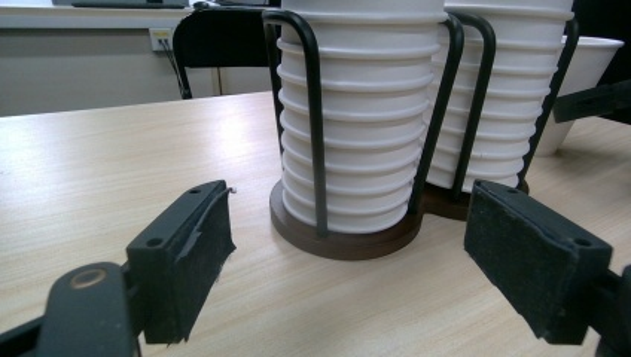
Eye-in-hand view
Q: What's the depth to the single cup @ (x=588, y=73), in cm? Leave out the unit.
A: 29.3
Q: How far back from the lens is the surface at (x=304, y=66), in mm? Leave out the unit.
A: 156
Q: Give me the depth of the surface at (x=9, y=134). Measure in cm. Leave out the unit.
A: 34.3
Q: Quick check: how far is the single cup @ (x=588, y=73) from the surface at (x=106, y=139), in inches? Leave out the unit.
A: 18.8
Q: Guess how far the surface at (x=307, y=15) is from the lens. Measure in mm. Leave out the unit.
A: 143
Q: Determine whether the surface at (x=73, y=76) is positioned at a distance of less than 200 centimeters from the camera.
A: yes
